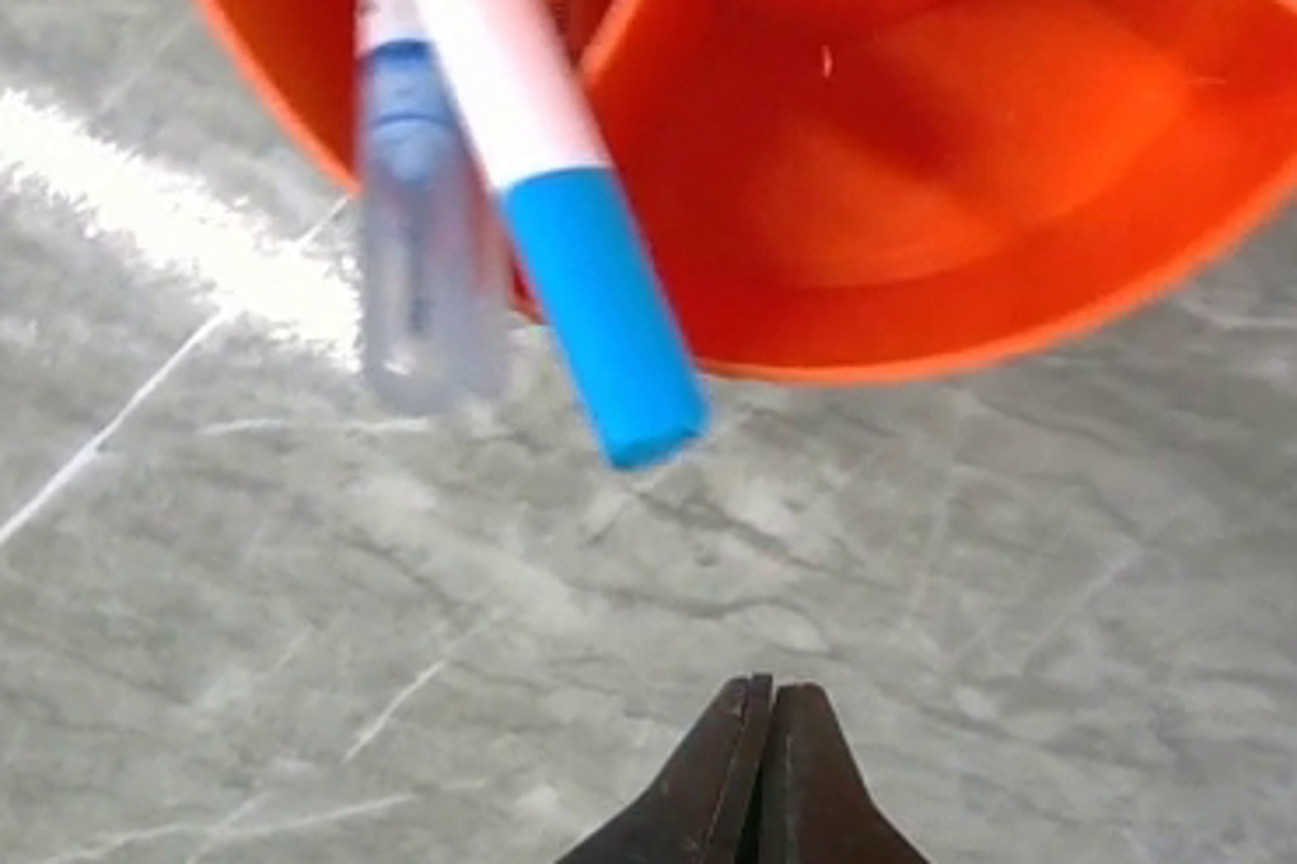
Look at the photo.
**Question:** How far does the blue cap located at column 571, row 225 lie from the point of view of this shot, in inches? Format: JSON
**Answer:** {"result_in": 5.5}

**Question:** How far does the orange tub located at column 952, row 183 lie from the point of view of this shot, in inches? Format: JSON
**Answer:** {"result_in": 8.8}

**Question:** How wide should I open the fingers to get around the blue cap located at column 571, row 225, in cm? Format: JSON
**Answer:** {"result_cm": 1.1}

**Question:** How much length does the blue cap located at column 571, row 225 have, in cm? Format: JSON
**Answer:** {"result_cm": 3.1}

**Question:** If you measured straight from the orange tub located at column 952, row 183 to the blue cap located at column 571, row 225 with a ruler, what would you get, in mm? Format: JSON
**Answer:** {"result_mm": 99}

